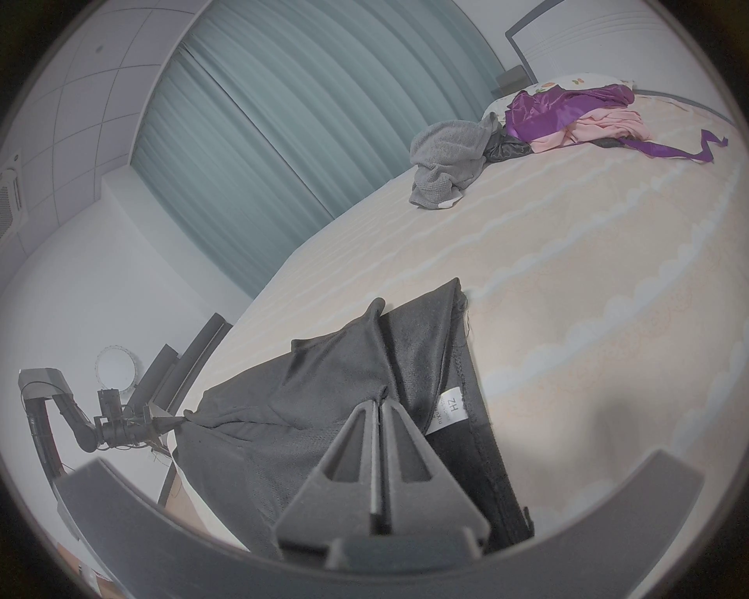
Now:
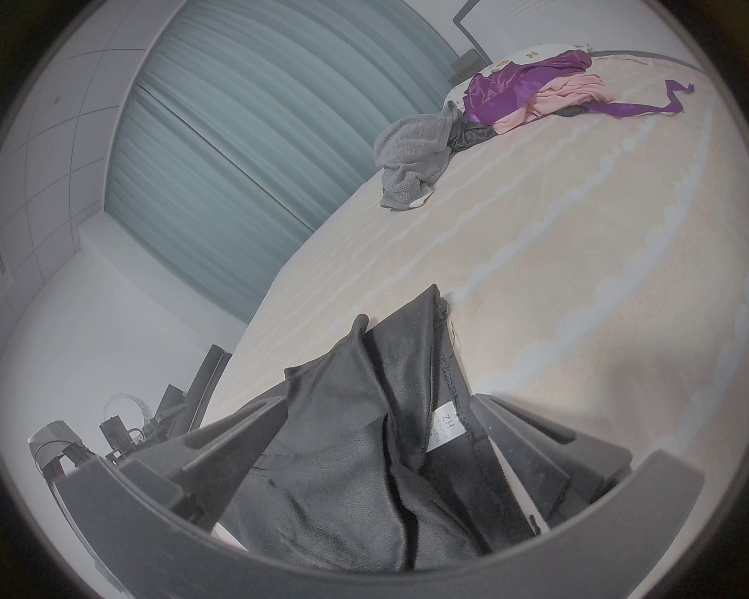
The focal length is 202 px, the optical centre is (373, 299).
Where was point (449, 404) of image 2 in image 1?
[456, 389]
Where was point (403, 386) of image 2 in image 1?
[412, 369]
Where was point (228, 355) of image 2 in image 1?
[229, 325]
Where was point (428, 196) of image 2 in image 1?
[458, 199]
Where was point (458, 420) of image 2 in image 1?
[463, 405]
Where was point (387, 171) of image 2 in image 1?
[422, 169]
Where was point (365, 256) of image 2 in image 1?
[387, 247]
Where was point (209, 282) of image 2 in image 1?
[223, 251]
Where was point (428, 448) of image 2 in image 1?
[430, 430]
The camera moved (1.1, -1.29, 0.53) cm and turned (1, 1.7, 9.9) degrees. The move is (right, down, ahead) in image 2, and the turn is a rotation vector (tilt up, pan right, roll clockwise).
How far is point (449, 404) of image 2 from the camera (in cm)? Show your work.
In image 1: (456, 389)
Lens distortion: too large to triangulate
Depth ≈ 10.4 cm
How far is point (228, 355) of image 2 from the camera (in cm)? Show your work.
In image 1: (229, 325)
Lens distortion: too large to triangulate
Depth ≈ 200.7 cm
